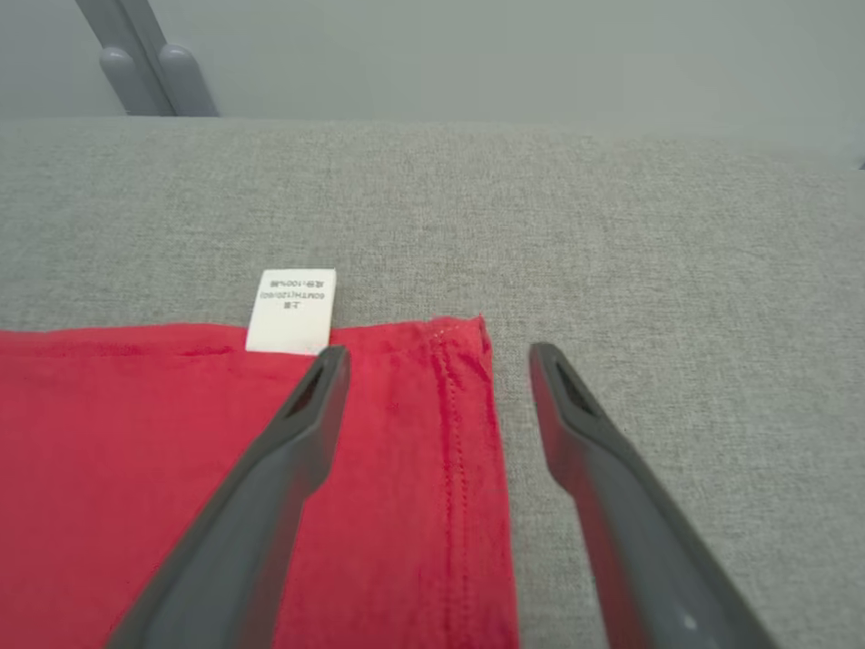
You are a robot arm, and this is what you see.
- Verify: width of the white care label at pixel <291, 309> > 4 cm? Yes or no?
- no
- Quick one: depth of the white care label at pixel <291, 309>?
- 15.2 cm
